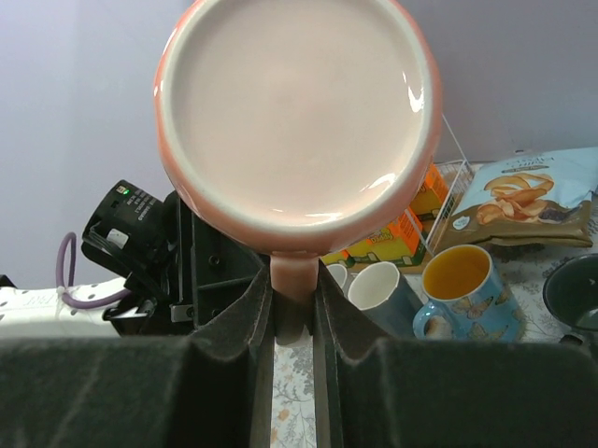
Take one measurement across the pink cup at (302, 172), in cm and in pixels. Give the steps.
Real size ≈ 6.8 cm
Endpoints: (166, 172), (425, 172)
Size in the image = 425 - 166 = 259 px
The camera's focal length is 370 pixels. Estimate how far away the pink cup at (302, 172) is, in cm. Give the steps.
Depth = focal length × real size / size in the image = 370 × 6.8 / 259 = 9.7 cm
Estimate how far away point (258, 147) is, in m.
0.10
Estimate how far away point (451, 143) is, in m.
0.76
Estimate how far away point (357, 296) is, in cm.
52.7
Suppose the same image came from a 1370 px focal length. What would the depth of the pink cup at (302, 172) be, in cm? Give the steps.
Depth = focal length × real size / size in the image = 1370 × 6.8 / 259 = 36.0 cm
